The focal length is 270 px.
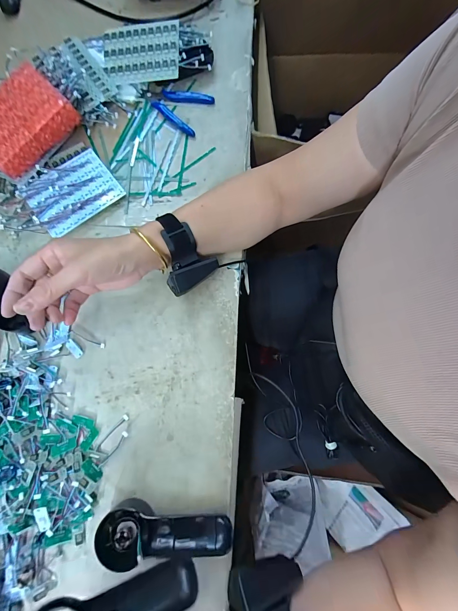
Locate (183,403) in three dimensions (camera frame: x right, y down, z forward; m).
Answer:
(-0.060, 0.131, 0.359)

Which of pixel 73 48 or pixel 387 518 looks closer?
pixel 73 48

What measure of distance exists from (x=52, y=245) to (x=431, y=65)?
0.372 m

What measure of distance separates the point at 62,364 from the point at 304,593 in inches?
14.90

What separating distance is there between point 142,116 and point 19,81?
0.171m

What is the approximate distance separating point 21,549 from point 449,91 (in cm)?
61.6

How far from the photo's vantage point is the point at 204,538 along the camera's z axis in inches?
12.11

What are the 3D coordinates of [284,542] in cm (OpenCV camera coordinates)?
(13.6, 58.1, 65.9)

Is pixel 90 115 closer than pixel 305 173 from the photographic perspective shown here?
No

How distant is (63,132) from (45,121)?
2.5 centimetres

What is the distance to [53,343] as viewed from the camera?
37.3 centimetres

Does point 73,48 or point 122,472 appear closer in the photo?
point 122,472

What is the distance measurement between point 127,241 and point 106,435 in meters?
0.252

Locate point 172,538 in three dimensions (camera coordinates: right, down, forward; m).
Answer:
(-0.065, 0.267, 0.307)

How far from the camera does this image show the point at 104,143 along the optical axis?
17.53 inches

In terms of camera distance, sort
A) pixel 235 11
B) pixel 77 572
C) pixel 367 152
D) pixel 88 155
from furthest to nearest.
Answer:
pixel 235 11 > pixel 88 155 > pixel 77 572 > pixel 367 152

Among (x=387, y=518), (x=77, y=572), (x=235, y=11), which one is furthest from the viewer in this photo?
(x=387, y=518)

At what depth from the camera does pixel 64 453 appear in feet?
1.115

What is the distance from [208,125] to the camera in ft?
1.458

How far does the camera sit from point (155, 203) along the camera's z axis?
420 millimetres

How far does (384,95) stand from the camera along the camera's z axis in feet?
0.831

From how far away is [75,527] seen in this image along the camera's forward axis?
32.6 centimetres

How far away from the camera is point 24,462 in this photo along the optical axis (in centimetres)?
33.4
